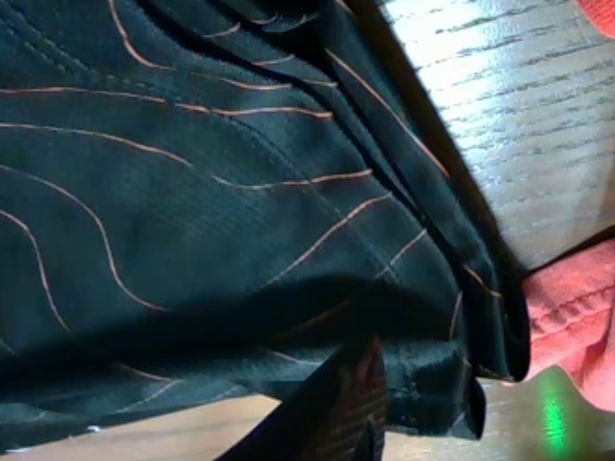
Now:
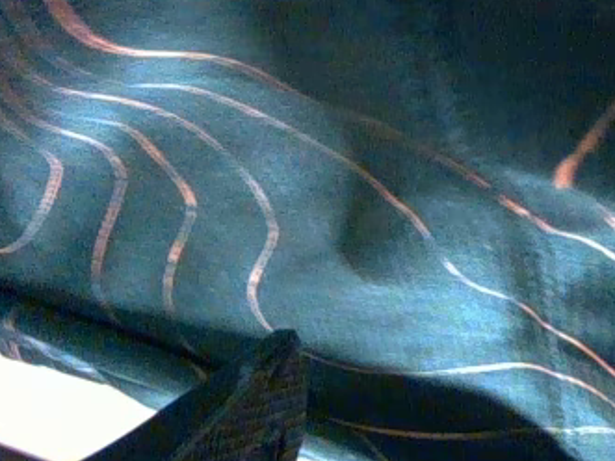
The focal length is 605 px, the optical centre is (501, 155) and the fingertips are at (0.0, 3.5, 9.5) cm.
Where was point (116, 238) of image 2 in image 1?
out of view
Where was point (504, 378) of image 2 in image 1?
[321, 254]
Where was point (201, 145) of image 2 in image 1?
out of view
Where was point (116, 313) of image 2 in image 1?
[31, 356]
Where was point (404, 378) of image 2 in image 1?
[266, 291]
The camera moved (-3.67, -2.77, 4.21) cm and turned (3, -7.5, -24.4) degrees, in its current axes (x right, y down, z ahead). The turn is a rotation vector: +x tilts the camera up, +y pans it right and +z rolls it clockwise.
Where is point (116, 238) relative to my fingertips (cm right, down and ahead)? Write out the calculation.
In image 1: out of view, so can't triangulate
Depth ≈ 12.7 cm
Right of the camera = (x − centre x) × depth ÷ focal length = (116 − 501) × 12.7 ÷ 605 = -8.1 cm
Down from the camera = (y − centre y) × depth ÷ focal length = (238 − 155) × 12.7 ÷ 605 = 1.7 cm
From the fingertips = (right, down, depth) − fingertips = (-8.1, 1.7, 12.7) − (0.0, 3.5, 9.5) = (-8.1, -1.8, 3.2) cm
Between the fingers? no
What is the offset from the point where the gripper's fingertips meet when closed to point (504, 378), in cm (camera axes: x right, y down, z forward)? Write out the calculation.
In image 1: (321, 254)
Lens distortion: small
With the camera's turn undone = (321, 254) rotated by (-3, 7.5, 24.4) degrees = (371, 217)
Parallax in y = 217 − 378 = -161 px
Pixels from centre = 217 − 155 = 62 px
Depth = (focal length × move down − pixels from centre × move ahead) ÷ parallax = (605 × (-2.77) − 62 × 4.21) ÷ (-161) = (-1675.85 − 261.02) ÷ (-161) = -1936.87 ÷ (-161) = 12.0 cm
Right of the camera = (x − centre x) × depth ÷ focal length = (504 − 501) × 12.0 ÷ 605 = 0.1 cm
Down from the camera = (y − centre y) × depth ÷ focal length = (378 − 155) × 12.0 ÷ 605 = 4.4 cm
From the fingertips = (right, down, depth) − fingertips = (0.1, 4.4, 12.0) − (0.0, 3.5, 9.5) = (0.1, 0.9, 2.5) cm
Between the fingers? no
